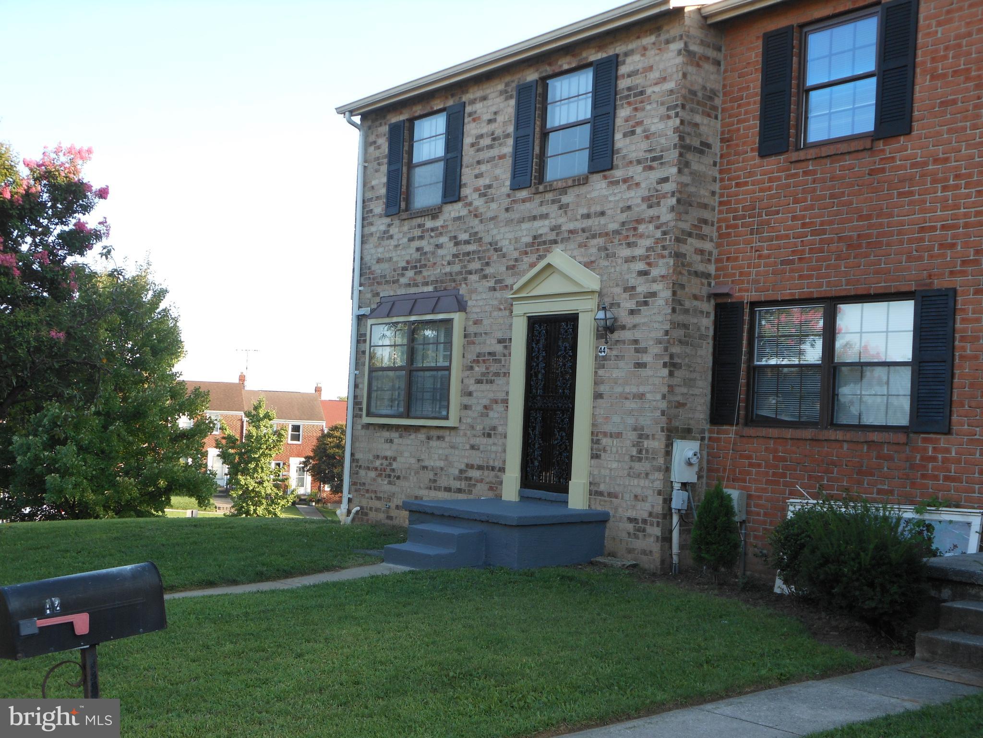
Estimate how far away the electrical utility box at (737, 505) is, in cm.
1238.3
